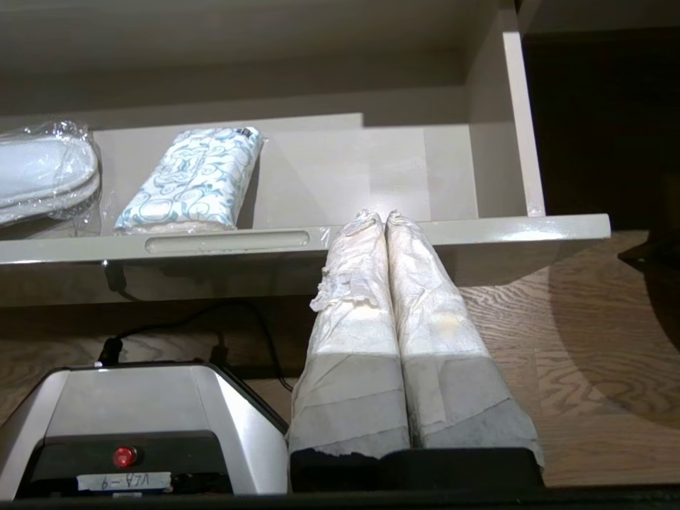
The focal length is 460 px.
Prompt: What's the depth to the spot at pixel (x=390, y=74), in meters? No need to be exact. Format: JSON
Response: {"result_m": 0.58}

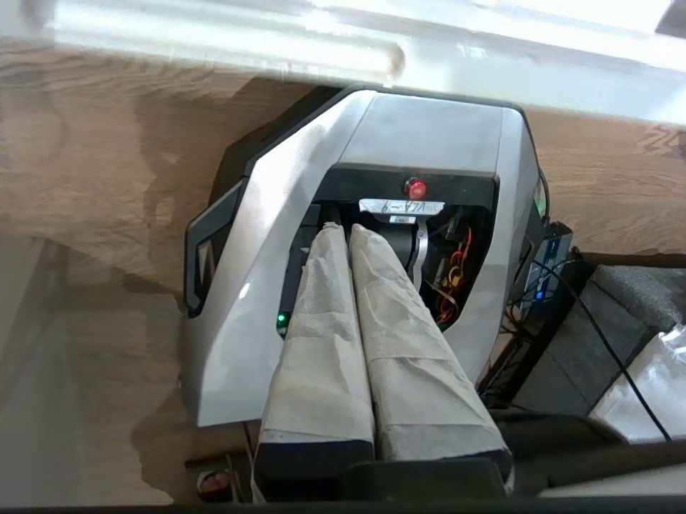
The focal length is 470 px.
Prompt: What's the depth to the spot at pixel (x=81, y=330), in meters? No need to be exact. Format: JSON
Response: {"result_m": 0.89}

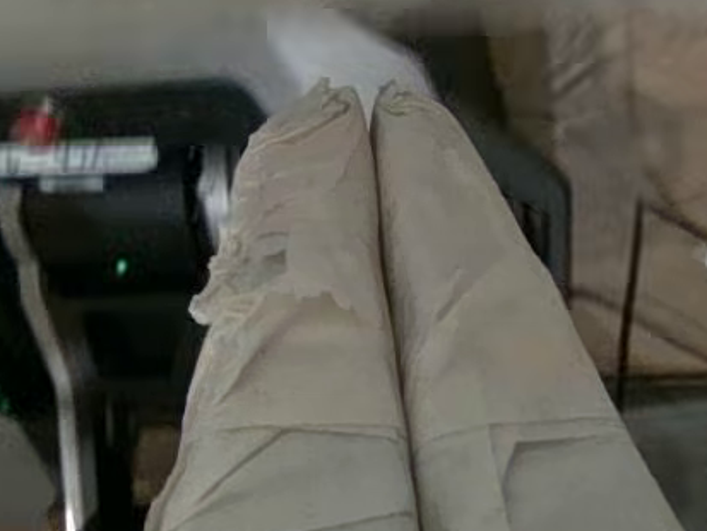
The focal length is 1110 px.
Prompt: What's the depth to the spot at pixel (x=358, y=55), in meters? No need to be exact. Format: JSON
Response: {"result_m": 0.56}

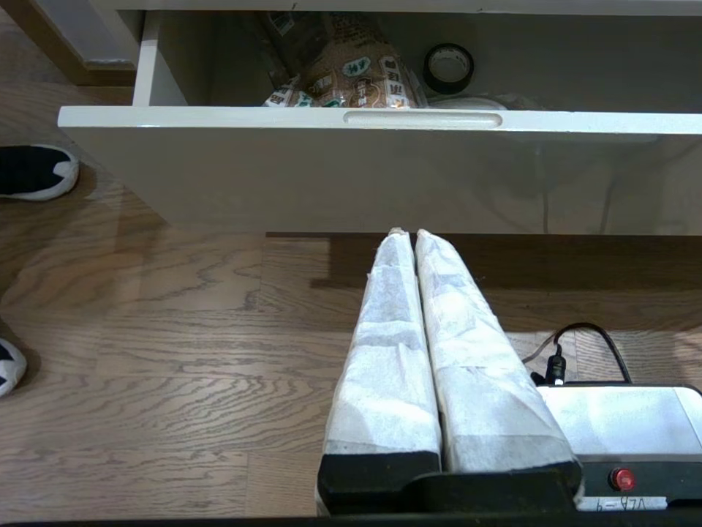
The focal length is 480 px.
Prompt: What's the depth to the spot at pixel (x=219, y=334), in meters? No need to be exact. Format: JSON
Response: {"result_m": 0.94}

